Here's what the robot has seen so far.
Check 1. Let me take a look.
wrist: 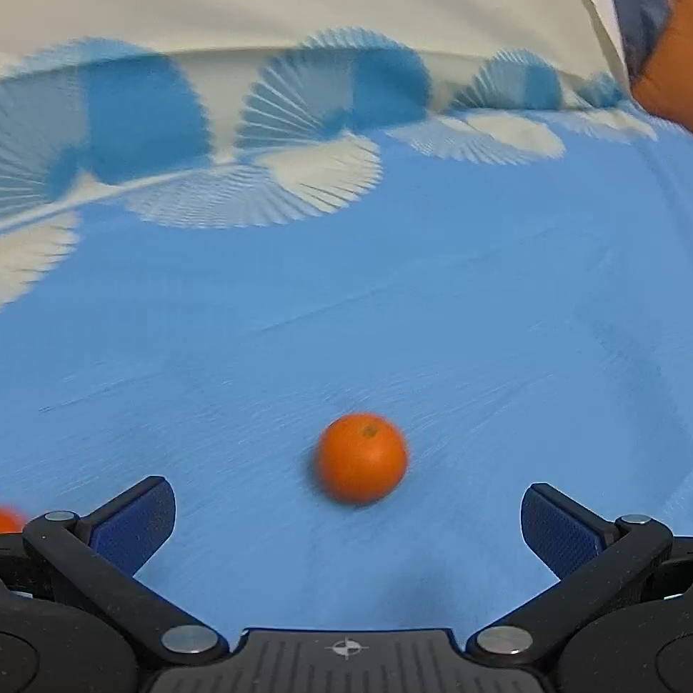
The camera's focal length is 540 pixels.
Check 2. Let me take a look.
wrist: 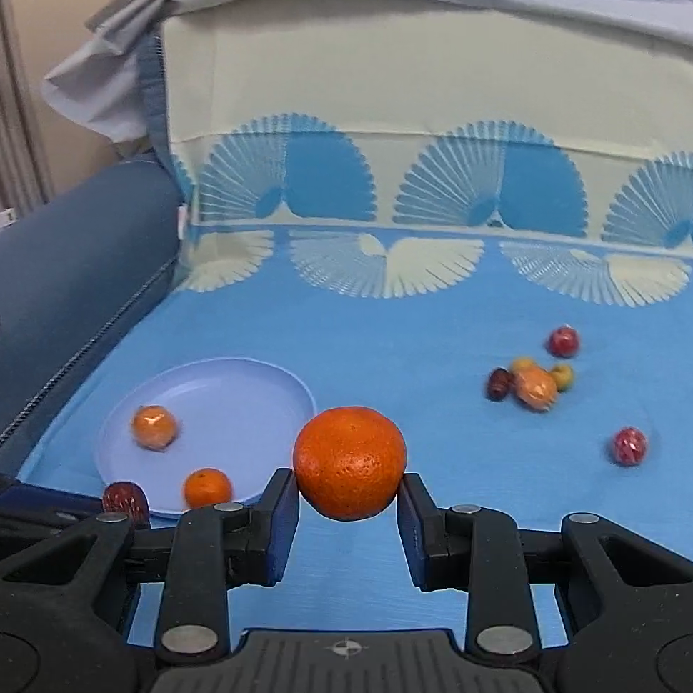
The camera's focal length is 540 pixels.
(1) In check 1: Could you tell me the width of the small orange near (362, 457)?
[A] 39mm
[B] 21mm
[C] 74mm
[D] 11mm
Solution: [A]
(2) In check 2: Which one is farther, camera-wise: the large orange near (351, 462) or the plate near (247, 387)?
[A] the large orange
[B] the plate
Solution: [B]
